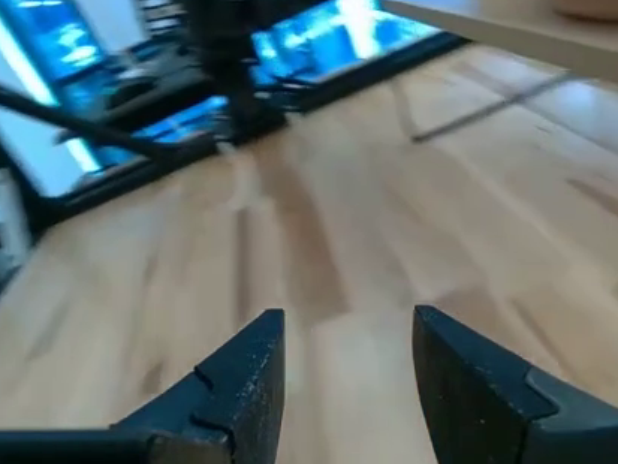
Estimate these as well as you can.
(1) From this vantage point, how far off is pixel (540, 271)? A rough figure will do.
Solution: Approximately 295 millimeters
(2) What distance separates pixel (542, 400) from the camera? A rough figure will do.
Solution: Approximately 65 millimeters
(3) What is the direct line distance between pixel (540, 271) and pixel (334, 282)? A rough figure will do.
Solution: Approximately 141 millimeters
(4) Find the distance between pixel (542, 400) and pixel (2, 32). A rough figure will do.
Solution: Approximately 3745 millimeters
(5) Give me the direct distance from pixel (371, 261) to pixel (508, 15). A rough figure will do.
Solution: Approximately 189 millimeters
(6) What's the depth of pixel (334, 282) in this frame? A rough figure will do.
Solution: Approximately 364 millimeters
(7) I'd like the distance from the camera to pixel (2, 32). A rough figure will do.
Solution: Approximately 3006 millimeters
